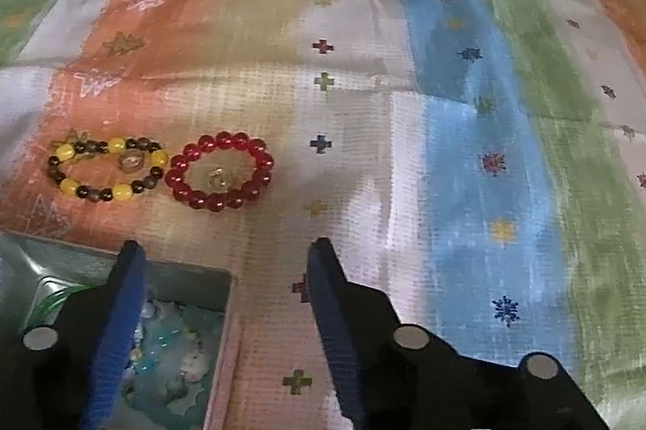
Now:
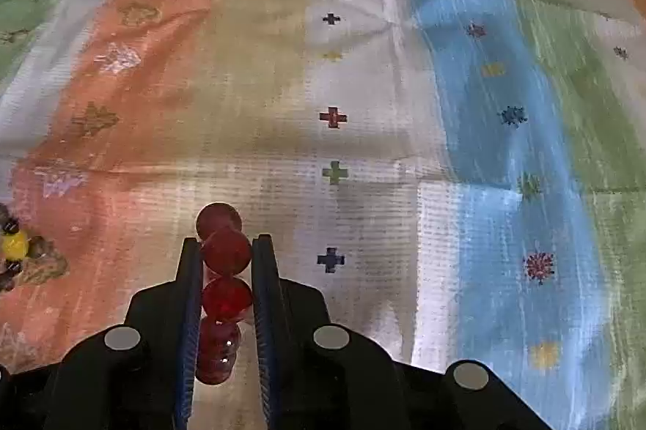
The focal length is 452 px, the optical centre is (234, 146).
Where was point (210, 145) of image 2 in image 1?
[224, 60]
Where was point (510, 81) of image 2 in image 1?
[470, 32]
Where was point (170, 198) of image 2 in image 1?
[190, 96]
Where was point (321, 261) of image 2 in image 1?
[313, 144]
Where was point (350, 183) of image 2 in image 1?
[336, 89]
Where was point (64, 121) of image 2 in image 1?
[95, 44]
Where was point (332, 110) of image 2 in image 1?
[322, 42]
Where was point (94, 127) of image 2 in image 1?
[123, 49]
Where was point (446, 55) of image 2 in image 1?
[418, 10]
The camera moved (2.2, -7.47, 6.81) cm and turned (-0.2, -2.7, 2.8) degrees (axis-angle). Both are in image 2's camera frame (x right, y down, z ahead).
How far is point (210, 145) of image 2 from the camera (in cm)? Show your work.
In image 1: (224, 60)
Lens distortion: small
With the camera's turn undone = (224, 60) rotated by (0.2, 2.7, -2.8) degrees = (241, 58)
Disparity in y = 58 - 145 = -87 px
Pixels from centre = 58 - 146 = -88 px
Depth = (focal length * move down - pixels from centre * move ahead) / disparity = (452 * (-7.47) - (-88) * 6.81) / (-87) = (-3376.44 - (-599.28)) / (-87) = -2777.16 / (-87) = 31.9 cm
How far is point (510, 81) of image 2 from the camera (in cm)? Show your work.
In image 1: (470, 32)
Lens distortion: too large to triangulate
Depth by eye ≈ 32.1 cm
